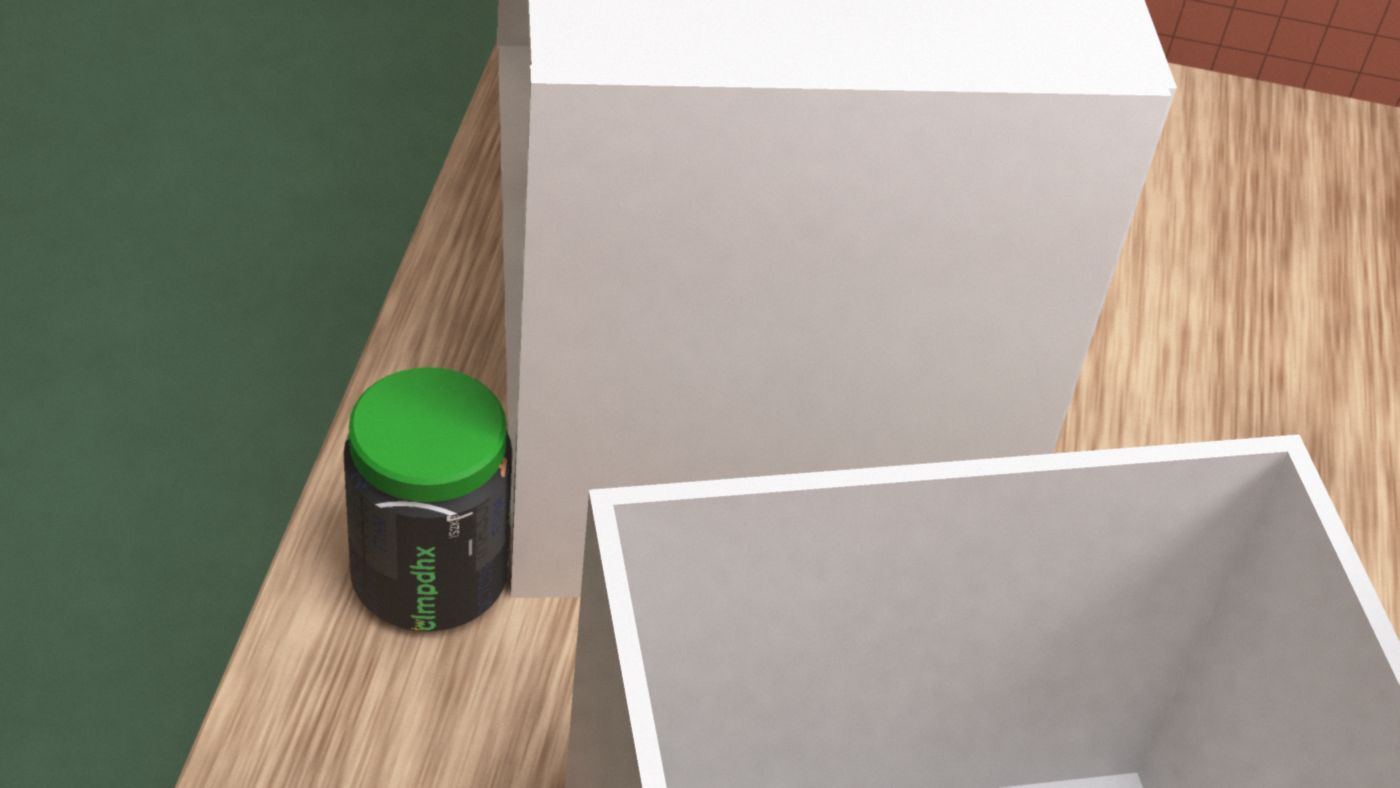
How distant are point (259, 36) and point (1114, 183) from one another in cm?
161.0

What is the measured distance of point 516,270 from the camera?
1.057m

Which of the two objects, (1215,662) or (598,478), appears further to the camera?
(598,478)

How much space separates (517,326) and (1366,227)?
0.491 meters

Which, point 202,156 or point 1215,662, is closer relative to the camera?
point 1215,662

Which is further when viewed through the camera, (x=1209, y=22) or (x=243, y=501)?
(x=243, y=501)

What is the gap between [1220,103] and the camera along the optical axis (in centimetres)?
122.1

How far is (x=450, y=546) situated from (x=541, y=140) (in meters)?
0.212

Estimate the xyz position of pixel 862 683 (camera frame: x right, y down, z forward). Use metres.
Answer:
(0.064, 0.114, 0.799)

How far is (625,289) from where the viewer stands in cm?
78.7

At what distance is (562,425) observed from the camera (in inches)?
33.19

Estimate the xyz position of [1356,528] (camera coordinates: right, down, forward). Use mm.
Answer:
(324, 66, 1004)

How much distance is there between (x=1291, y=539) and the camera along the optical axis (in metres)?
0.735

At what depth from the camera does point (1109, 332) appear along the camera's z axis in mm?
1081

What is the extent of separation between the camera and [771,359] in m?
0.824

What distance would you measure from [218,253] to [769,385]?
4.138 feet

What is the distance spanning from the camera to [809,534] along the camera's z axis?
2.362ft
